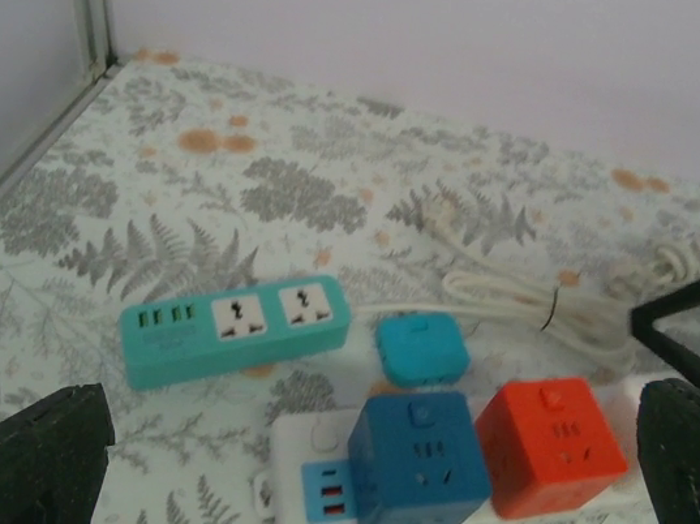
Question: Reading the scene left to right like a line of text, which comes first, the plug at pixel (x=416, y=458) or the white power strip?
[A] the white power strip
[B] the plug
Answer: [A] the white power strip

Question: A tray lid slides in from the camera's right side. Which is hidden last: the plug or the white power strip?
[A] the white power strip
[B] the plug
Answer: [A] the white power strip

